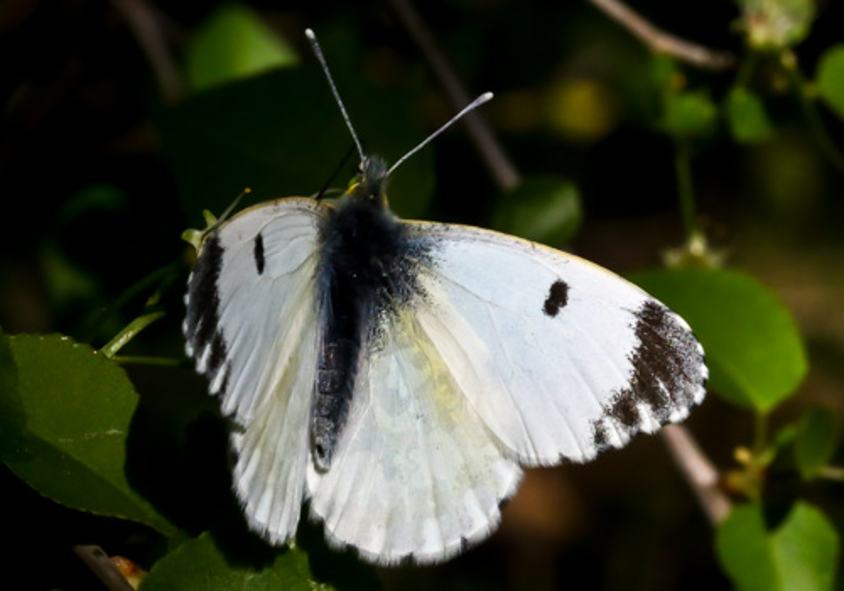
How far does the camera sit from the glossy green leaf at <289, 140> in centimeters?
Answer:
11.3 centimeters.
